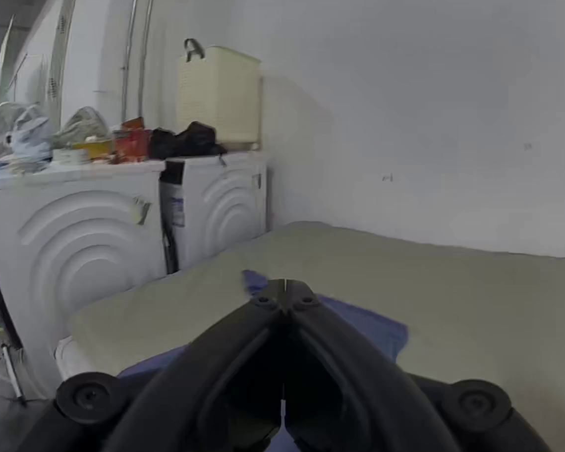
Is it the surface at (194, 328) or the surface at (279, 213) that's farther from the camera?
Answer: Between the surface at (194, 328) and the surface at (279, 213), the greater distance from the camera belongs to the surface at (279, 213).
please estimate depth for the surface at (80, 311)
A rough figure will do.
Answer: The scene depth at the surface at (80, 311) is 57 cm.
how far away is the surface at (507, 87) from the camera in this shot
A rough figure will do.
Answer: Measured from the camera, the surface at (507, 87) is 84 cm away.
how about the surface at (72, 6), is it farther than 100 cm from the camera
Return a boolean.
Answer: true
